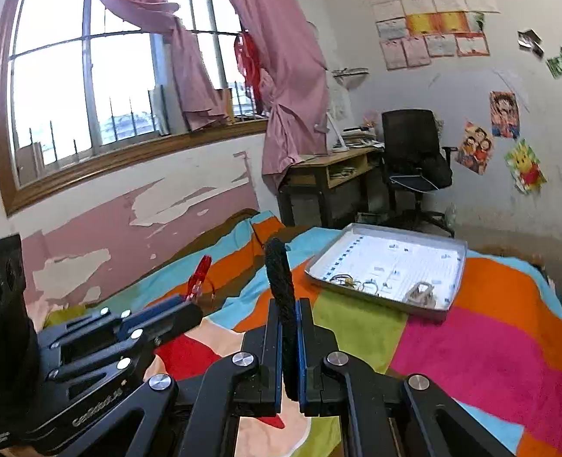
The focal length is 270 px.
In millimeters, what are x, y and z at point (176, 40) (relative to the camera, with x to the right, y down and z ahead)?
(-500, -910, 970)

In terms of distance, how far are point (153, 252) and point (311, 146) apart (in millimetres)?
1271

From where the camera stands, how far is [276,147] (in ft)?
4.957

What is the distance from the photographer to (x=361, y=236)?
0.735 m

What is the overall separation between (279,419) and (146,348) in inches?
15.15

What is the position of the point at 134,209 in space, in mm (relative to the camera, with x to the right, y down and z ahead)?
(-635, -87, 1032)

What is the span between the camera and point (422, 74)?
5.494 ft

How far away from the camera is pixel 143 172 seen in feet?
3.425

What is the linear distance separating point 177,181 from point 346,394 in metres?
1.250

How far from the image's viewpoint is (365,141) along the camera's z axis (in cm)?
191.5

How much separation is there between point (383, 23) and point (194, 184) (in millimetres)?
2076

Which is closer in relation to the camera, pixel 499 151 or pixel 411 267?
pixel 411 267

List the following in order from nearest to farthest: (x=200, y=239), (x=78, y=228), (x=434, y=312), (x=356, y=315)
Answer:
(x=434, y=312) < (x=356, y=315) < (x=78, y=228) < (x=200, y=239)

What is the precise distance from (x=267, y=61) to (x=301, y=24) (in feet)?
1.475

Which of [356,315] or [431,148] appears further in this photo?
[431,148]

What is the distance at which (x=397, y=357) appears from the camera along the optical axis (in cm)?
41.9

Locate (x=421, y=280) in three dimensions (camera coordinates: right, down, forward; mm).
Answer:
(304, 110, 514)

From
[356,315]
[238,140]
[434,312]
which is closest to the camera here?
[434,312]

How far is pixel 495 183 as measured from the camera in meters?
1.589

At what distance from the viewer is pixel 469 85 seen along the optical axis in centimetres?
144.2

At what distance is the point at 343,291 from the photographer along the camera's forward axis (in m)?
0.548

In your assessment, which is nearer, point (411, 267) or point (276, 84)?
point (411, 267)

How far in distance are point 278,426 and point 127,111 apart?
136.8cm
